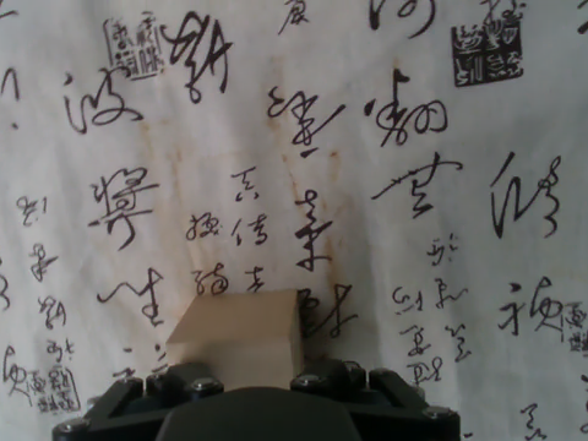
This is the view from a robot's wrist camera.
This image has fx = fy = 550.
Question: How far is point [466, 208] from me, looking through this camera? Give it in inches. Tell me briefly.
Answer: The camera is separated from point [466, 208] by 11.4 inches.

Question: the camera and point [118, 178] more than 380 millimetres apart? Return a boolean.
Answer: false

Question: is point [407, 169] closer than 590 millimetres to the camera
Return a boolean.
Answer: true

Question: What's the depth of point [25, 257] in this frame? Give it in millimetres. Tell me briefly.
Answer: The estimated depth of point [25, 257] from the camera is 309 millimetres.

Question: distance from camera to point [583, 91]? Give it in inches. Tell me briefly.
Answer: Measured from the camera, point [583, 91] is 10.7 inches away.

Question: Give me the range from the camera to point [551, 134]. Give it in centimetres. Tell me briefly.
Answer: Relative to the camera, point [551, 134] sits at a depth of 27.8 centimetres.

